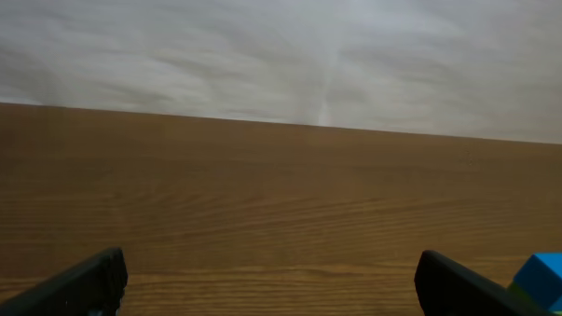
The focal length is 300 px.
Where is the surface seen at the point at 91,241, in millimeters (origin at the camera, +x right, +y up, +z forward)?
(-196, -87, 302)

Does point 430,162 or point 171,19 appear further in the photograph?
point 430,162

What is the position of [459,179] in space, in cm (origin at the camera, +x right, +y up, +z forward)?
(33.4, -4.0, 57.7)

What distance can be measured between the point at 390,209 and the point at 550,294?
237 mm

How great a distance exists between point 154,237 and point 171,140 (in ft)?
0.756

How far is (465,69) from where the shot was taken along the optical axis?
68.3cm

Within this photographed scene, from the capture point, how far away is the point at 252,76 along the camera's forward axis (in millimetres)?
599

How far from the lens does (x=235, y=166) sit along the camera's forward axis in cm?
47.7

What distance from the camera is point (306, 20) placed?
56.4cm

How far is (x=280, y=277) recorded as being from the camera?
0.309 meters

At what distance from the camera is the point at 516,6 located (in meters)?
0.629

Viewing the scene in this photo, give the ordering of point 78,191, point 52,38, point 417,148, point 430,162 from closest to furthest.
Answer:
point 78,191, point 52,38, point 430,162, point 417,148

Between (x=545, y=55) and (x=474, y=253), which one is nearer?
(x=474, y=253)

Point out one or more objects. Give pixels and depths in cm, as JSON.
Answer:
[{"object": "blue cube", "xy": [545, 275], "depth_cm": 22.0}]

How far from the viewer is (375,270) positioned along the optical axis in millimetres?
341

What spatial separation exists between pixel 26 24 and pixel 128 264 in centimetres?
46.2

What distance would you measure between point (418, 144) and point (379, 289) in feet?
1.501

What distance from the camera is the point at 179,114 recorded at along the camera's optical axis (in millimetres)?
608
